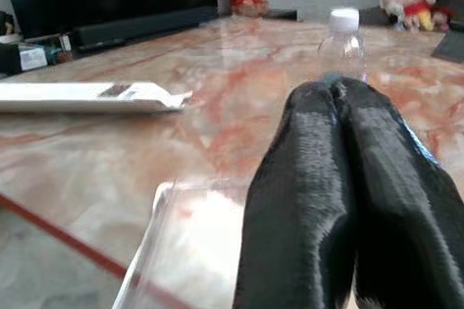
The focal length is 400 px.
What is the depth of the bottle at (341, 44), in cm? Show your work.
True size ≈ 4.1 cm
Edges: (321, 44), (362, 44)
Apparent size = 362 - 321 = 41 px
Distance from the camera = focal length × true size / apparent size = 400 × 4.1 / 41 = 40.0 cm
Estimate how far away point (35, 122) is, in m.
0.51
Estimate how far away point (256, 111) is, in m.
0.52
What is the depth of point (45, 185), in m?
0.37
